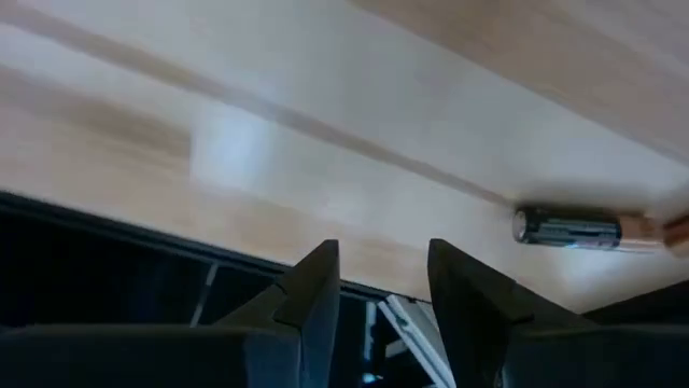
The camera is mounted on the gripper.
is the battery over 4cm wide no
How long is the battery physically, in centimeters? 6.0
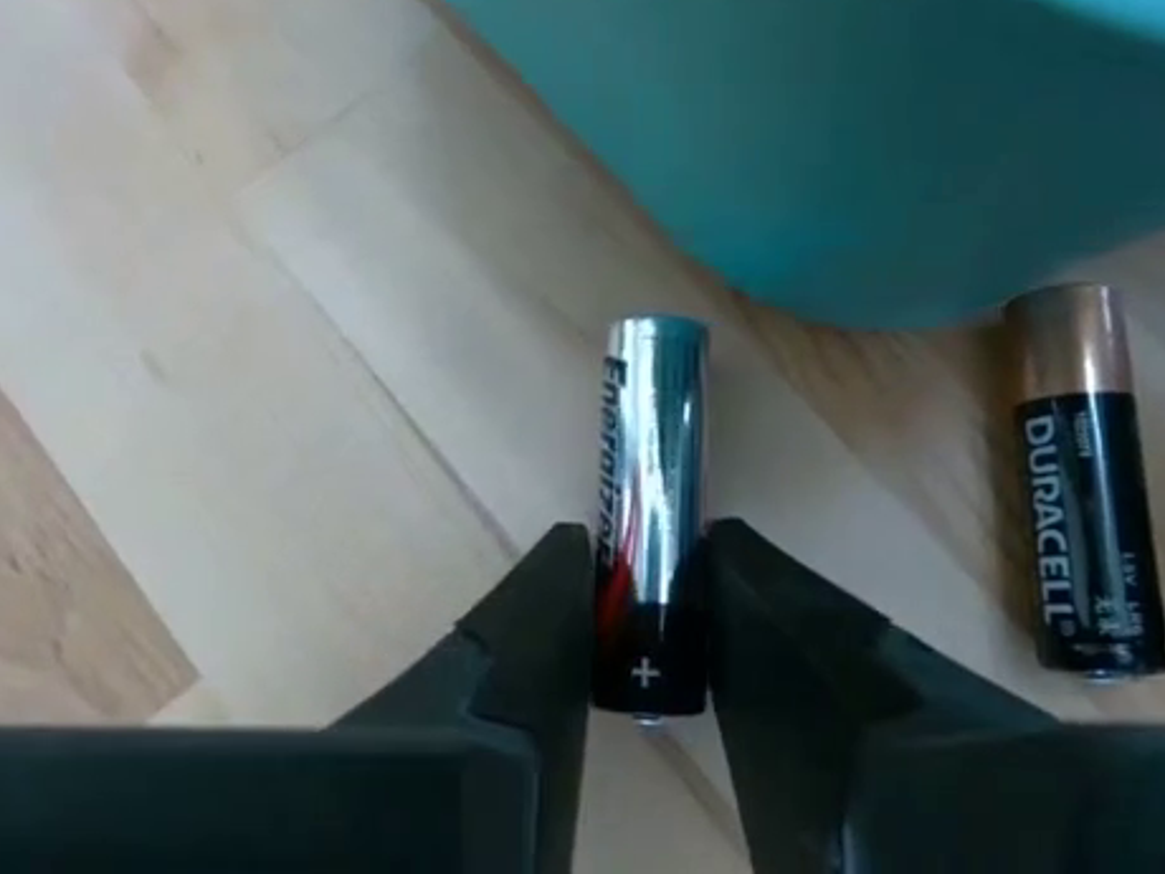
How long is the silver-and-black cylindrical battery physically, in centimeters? 4.4
